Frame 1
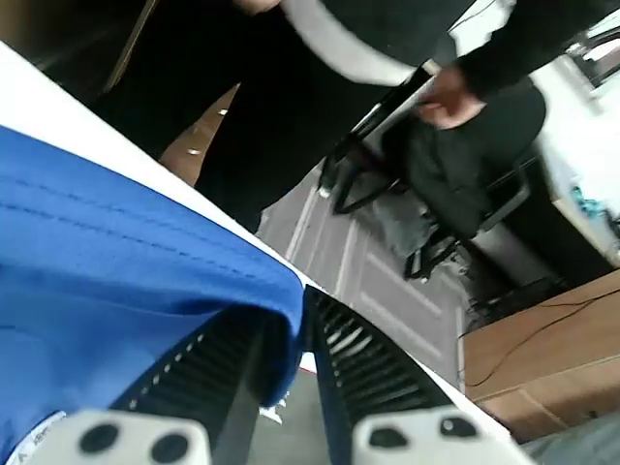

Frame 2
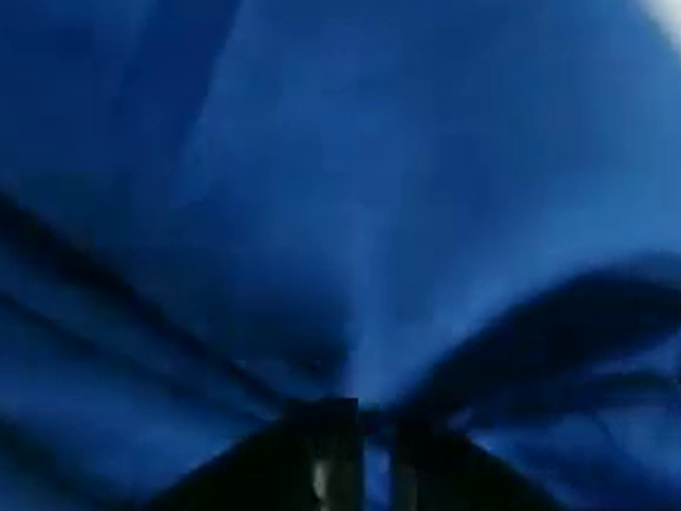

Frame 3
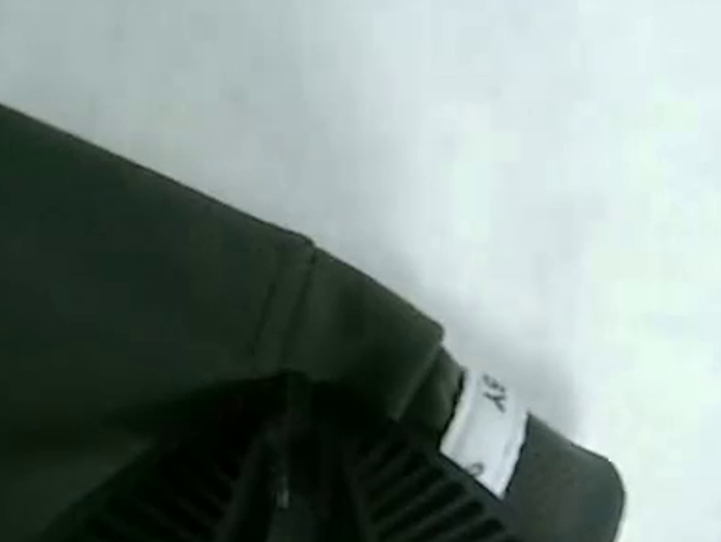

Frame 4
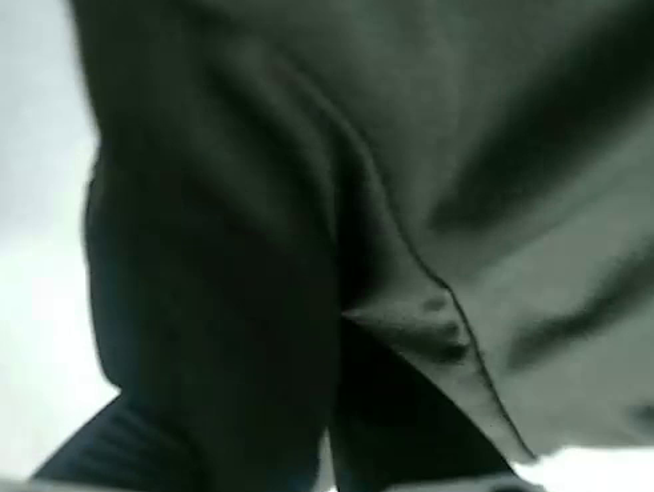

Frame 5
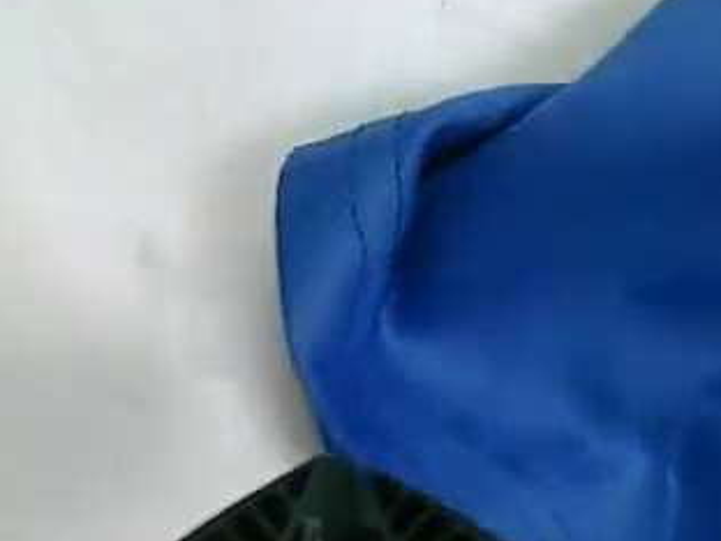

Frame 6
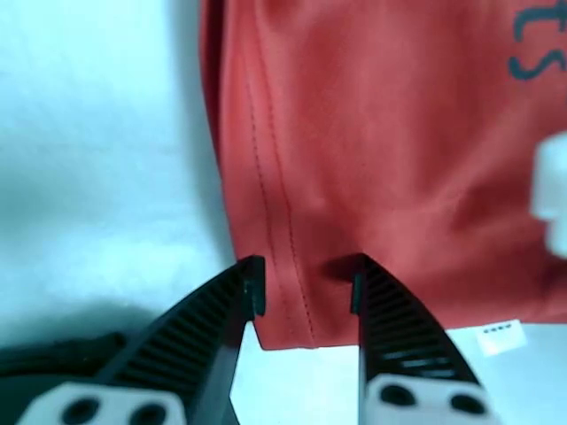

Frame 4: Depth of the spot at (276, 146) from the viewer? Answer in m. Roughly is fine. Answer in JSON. {"answer_m": 0.1}
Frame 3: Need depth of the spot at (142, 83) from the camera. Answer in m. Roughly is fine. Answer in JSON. {"answer_m": 0.1}
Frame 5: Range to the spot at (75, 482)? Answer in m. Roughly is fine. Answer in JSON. {"answer_m": 0.2}
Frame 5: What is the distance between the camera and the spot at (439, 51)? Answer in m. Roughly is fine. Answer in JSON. {"answer_m": 0.2}
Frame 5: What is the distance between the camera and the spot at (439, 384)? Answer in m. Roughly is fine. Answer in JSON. {"answer_m": 0.2}
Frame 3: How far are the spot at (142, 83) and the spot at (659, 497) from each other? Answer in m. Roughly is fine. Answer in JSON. {"answer_m": 0.1}
